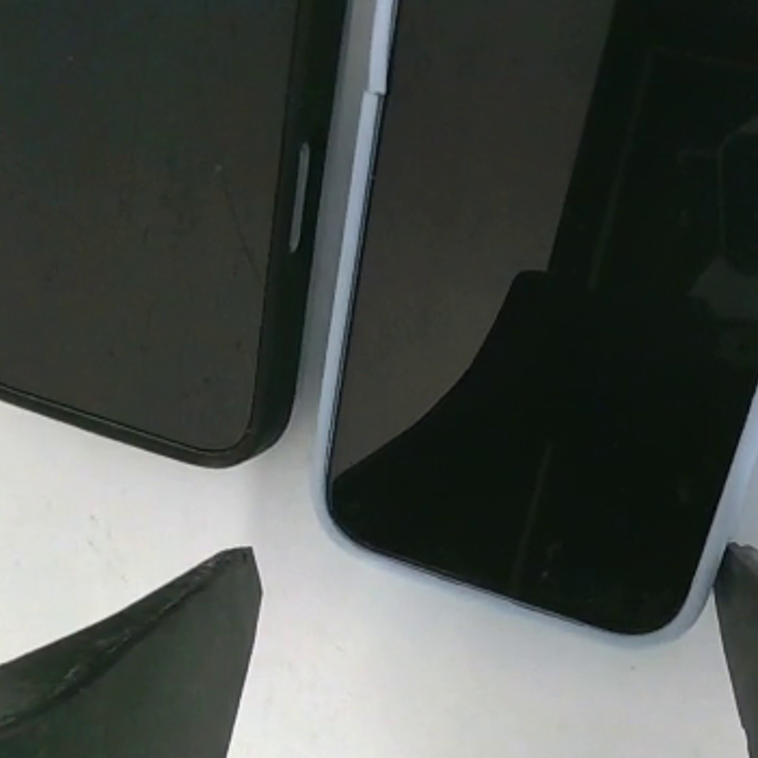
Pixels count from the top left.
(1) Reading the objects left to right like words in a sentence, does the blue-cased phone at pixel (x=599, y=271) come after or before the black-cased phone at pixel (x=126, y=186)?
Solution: After.
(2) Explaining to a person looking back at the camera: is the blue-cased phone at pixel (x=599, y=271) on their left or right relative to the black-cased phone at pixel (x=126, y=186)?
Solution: Left.
